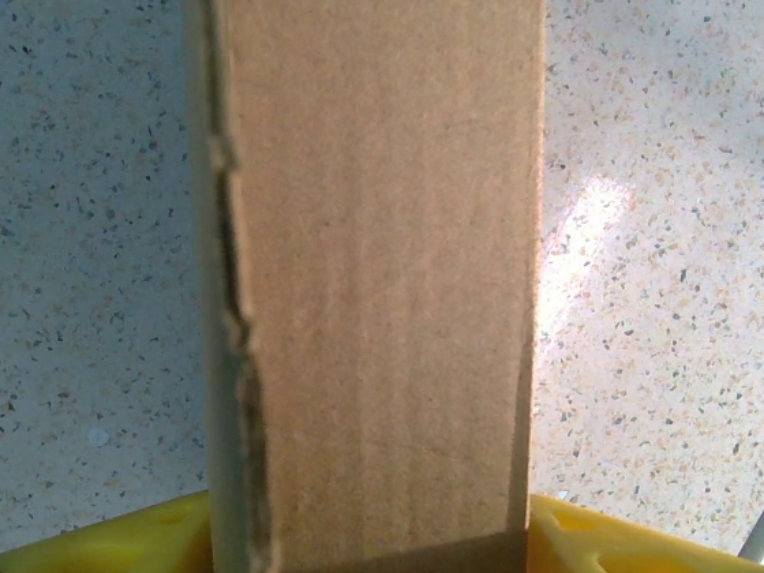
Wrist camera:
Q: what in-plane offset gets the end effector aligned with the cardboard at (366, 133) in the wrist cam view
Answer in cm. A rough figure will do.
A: 0 centimeters to the left, then 7 centimeters up
